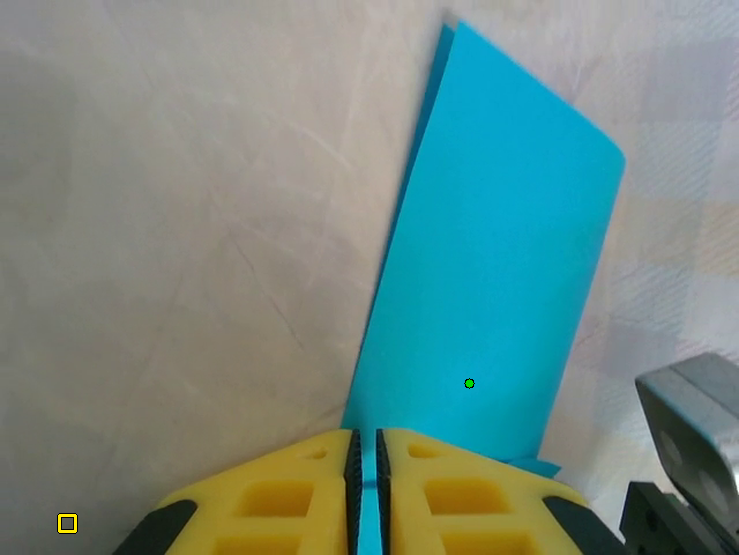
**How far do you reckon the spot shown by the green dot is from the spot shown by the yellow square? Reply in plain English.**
The segment joining the spot shown by the green dot and the spot shown by the yellow square has a length of 0.089 meters.

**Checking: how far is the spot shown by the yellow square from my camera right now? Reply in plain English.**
The depth at the spot shown by the yellow square is 0.060 meters.

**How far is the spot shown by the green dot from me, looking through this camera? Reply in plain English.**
Measured from the camera, the spot shown by the green dot is 0.117 meters away.

